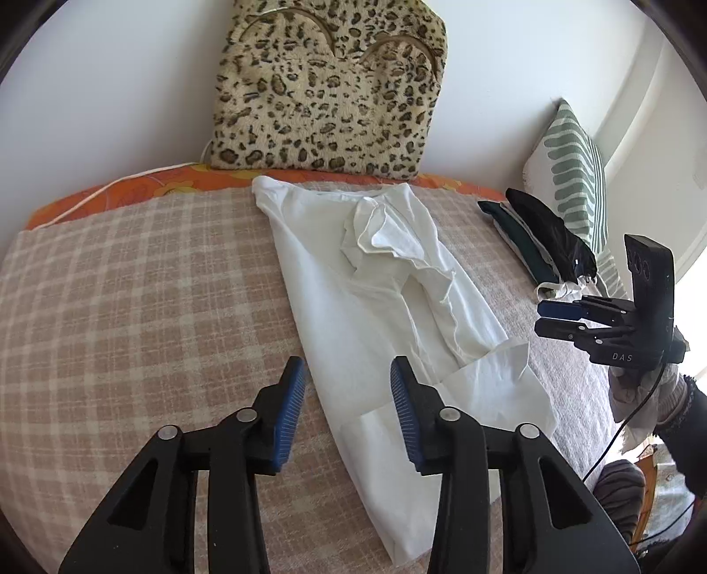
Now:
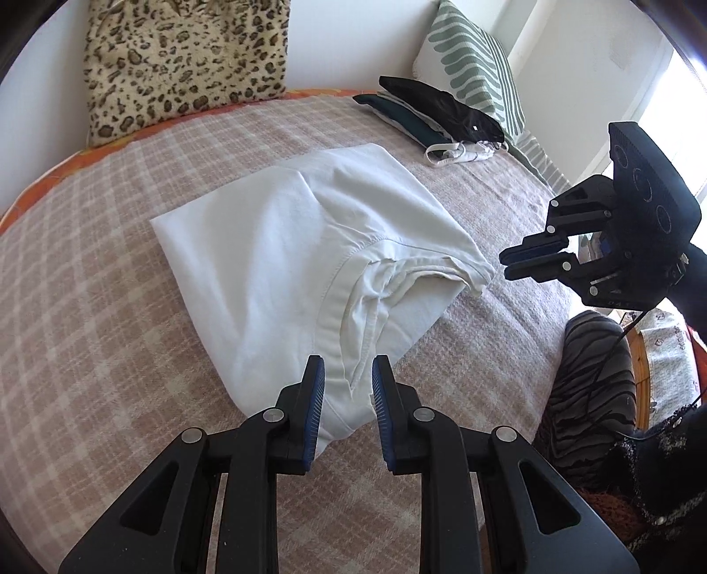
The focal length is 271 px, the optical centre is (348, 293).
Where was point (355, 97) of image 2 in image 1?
[479, 202]
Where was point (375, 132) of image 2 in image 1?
[496, 254]
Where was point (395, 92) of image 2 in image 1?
[518, 210]
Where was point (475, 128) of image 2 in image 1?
[576, 262]
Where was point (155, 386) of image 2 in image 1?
[281, 500]
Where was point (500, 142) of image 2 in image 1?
[591, 276]
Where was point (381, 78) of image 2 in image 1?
[509, 190]
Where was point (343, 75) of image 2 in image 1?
[463, 164]
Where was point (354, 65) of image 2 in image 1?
[475, 156]
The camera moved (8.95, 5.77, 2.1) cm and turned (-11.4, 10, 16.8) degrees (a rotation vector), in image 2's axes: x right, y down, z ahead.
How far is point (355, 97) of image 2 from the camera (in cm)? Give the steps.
Same point in image 1: (479, 202)
Lens distortion: too large to triangulate
Depth by eye ≈ 42.4 cm
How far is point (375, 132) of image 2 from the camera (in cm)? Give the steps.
Same point in image 1: (496, 254)
Lens distortion: too large to triangulate
Depth by eye ≈ 38.1 cm
